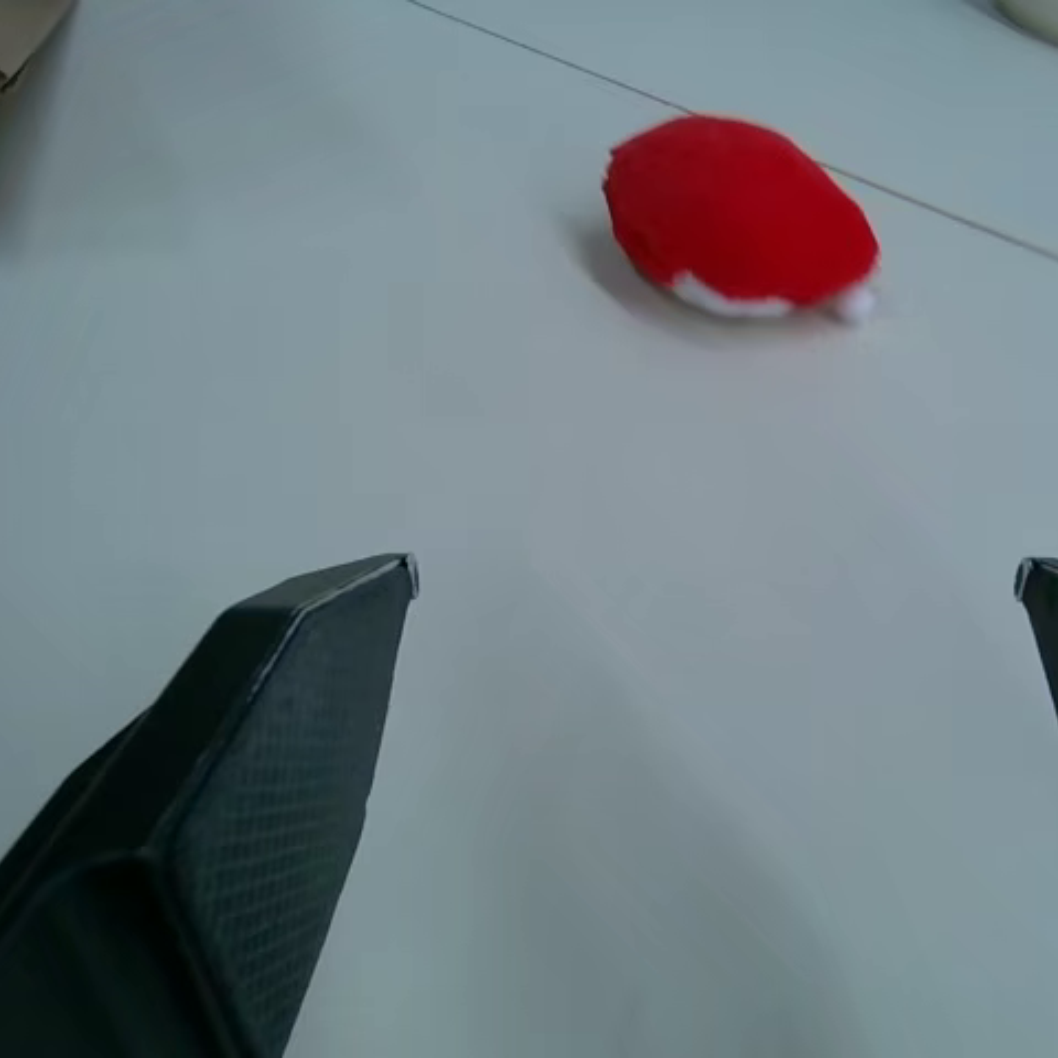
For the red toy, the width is 7.2cm.
